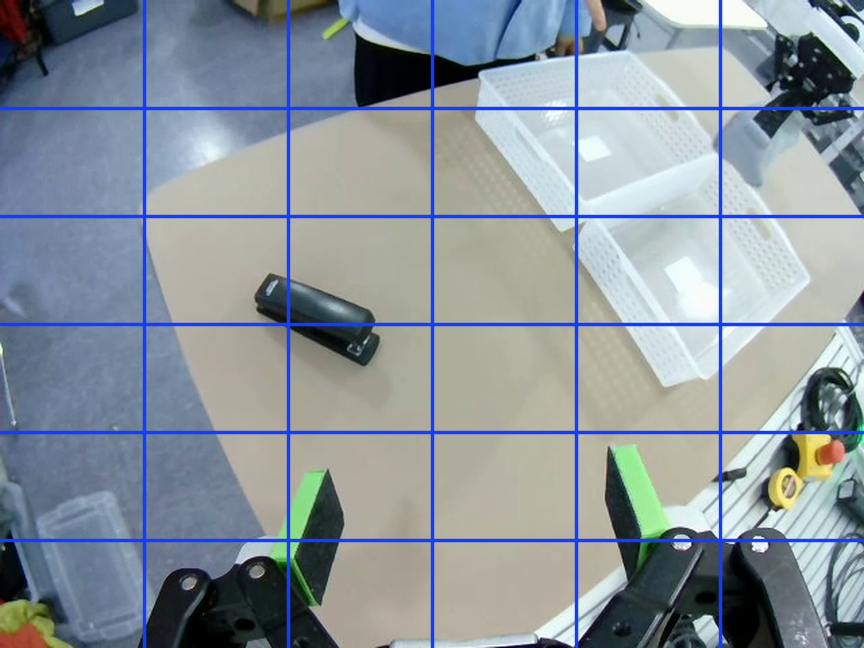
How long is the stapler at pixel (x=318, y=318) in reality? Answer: around 0.120 m
